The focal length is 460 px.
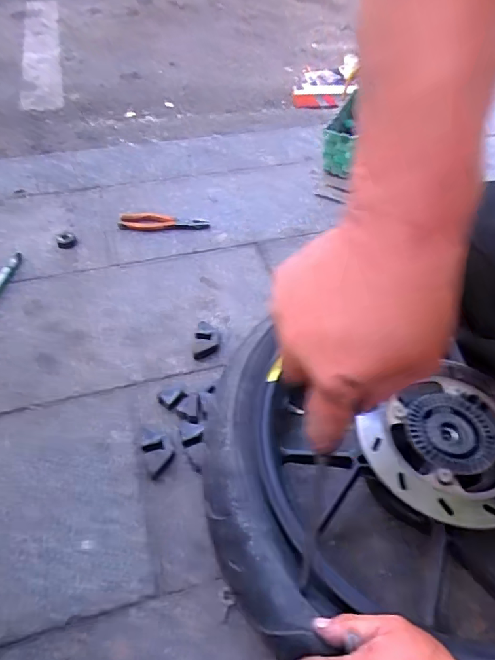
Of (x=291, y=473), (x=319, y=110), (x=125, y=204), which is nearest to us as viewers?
(x=291, y=473)

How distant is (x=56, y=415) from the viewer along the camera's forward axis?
2.282 ft

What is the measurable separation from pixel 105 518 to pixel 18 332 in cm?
38.8

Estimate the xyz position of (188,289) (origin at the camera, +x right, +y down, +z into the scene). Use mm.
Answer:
(-113, -78, 883)

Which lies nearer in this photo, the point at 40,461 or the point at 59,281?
the point at 40,461

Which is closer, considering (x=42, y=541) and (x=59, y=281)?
(x=42, y=541)

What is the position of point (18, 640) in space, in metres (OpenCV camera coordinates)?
(-0.251, 0.340, 0.500)

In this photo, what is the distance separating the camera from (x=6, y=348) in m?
0.779

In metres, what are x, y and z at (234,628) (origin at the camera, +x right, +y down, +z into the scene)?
(-0.015, 0.332, 0.509)

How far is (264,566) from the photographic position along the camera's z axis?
0.441 meters

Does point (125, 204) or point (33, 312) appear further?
point (125, 204)

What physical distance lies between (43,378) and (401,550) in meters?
0.582

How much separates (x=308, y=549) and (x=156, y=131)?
1.294 meters

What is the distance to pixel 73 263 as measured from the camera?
0.933m

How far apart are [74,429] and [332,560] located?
403mm

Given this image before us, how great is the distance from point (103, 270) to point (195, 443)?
451 mm

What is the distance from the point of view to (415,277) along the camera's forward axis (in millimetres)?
228

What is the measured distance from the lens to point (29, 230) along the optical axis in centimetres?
100.7

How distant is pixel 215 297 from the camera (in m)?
0.879

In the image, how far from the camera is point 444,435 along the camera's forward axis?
54.2cm

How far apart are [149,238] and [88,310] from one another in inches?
9.41

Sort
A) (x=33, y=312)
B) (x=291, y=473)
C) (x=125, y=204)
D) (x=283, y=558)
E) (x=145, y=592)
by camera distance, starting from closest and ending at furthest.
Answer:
(x=283, y=558)
(x=145, y=592)
(x=291, y=473)
(x=33, y=312)
(x=125, y=204)

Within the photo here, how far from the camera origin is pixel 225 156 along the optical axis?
1270 millimetres
